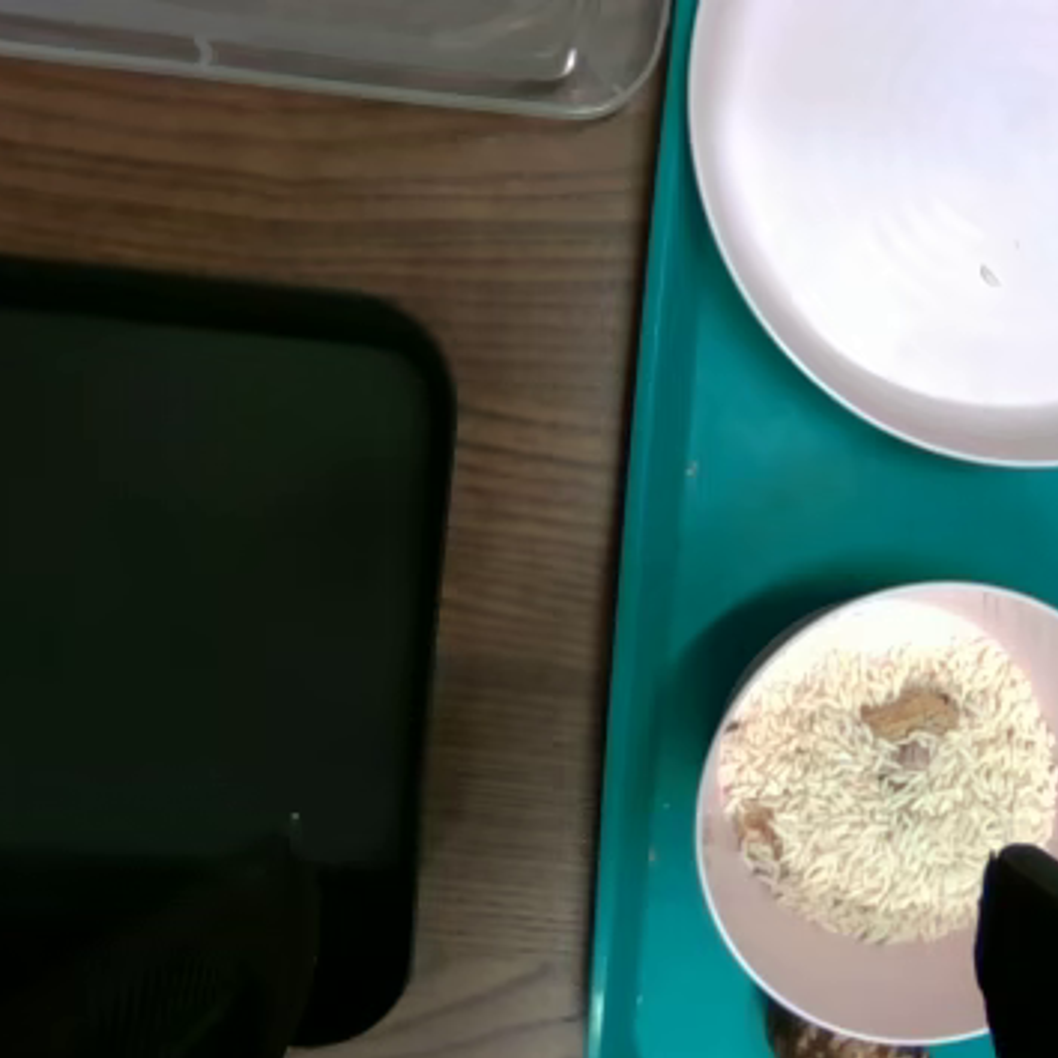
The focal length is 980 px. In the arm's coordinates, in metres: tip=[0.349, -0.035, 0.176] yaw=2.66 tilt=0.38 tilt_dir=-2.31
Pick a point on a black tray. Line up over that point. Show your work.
Black tray: at (73, 479)
Going straight down, the gripper lands at: (584, 601)
Error right in the picture ~ -0.135 m
Error up in the picture ~ 0.033 m
Picture right, in the arm's axes = (cos(yaw), sin(yaw)) = (cos(2.66), sin(2.66)) = (-0.886, 0.463)
Picture up, in the arm's axes = (-sin(yaw), cos(yaw)) = (-0.463, -0.886)
Move = error right * picture right + error up * picture up = -0.135 * (-0.886, 0.463) + 0.033 * (-0.463, -0.886) = (0.104, -0.092) m
Goal = tip + move = (0.349, -0.035) + (0.104, -0.092) = (0.453, -0.127) m
Length of the move = sqrt(0.104**2 + (-0.092)**2) = 0.139 m
Lined up before the move (within 0.02 m)? 0.139 >= 0.02, so no
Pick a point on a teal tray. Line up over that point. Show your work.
Teal tray: at (799, 512)
Going straight down, the gripper lands at: (584, 601)
Error right in the picture ~ 0.060 m
Error up in the picture ~ 0.025 m
Picture right, in the arm's axes = (cos(yaw), sin(yaw)) = (cos(2.66), sin(2.66)) = (-0.886, 0.463)
Picture up, in the arm's axes = (-sin(yaw), cos(yaw)) = (-0.463, -0.886)
Move = error right * picture right + error up * picture up = 0.060 * (-0.886, 0.463) + 0.025 * (-0.463, -0.886) = (-0.065, 0.006) m
Goal = tip + move = (0.349, -0.035) + (-0.065, 0.006) = (0.284, -0.029) m
Length of the move = sqrt((-0.065)**2 + 0.006**2) = 0.065 m
Lined up before the move (within 0.02 m)? 0.065 >= 0.02, so no
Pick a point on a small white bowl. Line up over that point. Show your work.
Small white bowl: at (883, 990)
Going straight down, the gripper lands at: (584, 601)
Error right in the picture ~ 0.079 m
Error up in the picture ~ -0.102 m
Picture right, in the arm's axes = (cos(yaw), sin(yaw)) = (cos(2.66), sin(2.66)) = (-0.886, 0.463)
Picture up, in the arm's axes = (-sin(yaw), cos(yaw)) = (-0.463, -0.886)
Move = error right * picture right + error up * picture up = 0.079 * (-0.886, 0.463) + (-0.102) * (-0.463, -0.886) = (-0.023, 0.127) m
Goal = tip + move = (0.349, -0.035) + (-0.023, 0.127) = (0.326, 0.092) m
Length of the move = sqrt((-0.023)**2 + 0.127**2) = 0.129 m
Lined up before the move (within 0.02 m)? 0.129 >= 0.02, so no
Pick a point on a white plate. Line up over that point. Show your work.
White plate: at (1038, 189)
Going straight down, the gripper lands at: (584, 601)
Error right in the picture ~ 0.125 m
Error up in the picture ~ 0.116 m
Picture right, in the arm's axes = (cos(yaw), sin(yaw)) = (cos(2.66), sin(2.66)) = (-0.886, 0.463)
Picture up, in the arm's axes = (-sin(yaw), cos(yaw)) = (-0.463, -0.886)
Move = error right * picture right + error up * picture up = 0.125 * (-0.886, 0.463) + 0.116 * (-0.463, -0.886) = (-0.164, -0.045) m
Goal = tip + move = (0.349, -0.035) + (-0.164, -0.045) = (0.185, -0.080) m
Length of the move = sqrt((-0.164)**2 + (-0.045)**2) = 0.170 m
Lined up before the move (within 0.02 m)? 0.170 >= 0.02, so no
